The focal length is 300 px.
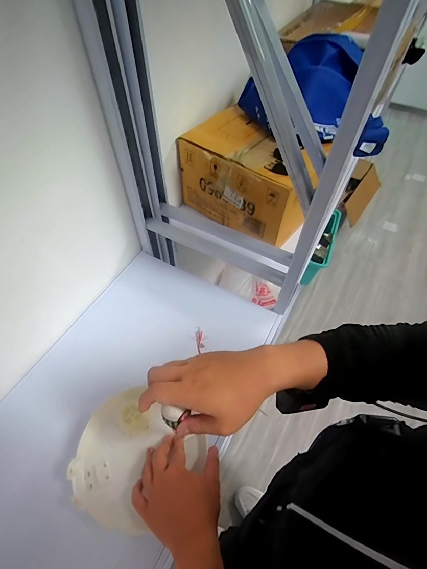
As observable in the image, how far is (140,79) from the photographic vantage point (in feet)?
1.68

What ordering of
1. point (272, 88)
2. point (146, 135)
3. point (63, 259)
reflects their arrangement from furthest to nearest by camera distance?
point (63, 259), point (146, 135), point (272, 88)

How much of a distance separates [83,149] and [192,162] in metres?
0.29

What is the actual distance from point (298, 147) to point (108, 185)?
0.40 metres

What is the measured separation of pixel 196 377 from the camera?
329mm

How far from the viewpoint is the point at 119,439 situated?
0.50m

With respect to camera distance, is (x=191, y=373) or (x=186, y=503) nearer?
(x=191, y=373)

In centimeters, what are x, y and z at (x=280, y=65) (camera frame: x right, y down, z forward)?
(8.7, -28.5, 38.4)

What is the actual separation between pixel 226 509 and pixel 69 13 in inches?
64.49

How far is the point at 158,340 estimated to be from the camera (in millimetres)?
756

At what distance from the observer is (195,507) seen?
38.3 cm

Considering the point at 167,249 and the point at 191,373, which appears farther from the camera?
the point at 167,249

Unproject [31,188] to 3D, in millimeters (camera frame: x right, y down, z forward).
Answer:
(-346, -182, 560)

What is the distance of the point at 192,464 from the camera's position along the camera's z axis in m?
0.45

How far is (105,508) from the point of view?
453 millimetres

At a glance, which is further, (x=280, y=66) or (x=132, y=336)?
(x=132, y=336)

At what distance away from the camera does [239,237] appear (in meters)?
0.70

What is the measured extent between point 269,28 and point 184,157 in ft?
1.41

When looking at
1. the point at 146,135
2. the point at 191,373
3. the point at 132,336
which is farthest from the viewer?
the point at 132,336

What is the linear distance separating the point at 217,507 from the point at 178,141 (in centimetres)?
75.9

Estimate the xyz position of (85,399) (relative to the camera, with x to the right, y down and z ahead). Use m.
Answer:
(-0.287, 0.257, 0.661)

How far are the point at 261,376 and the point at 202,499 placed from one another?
20.4 centimetres

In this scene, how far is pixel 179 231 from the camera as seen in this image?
2.402ft
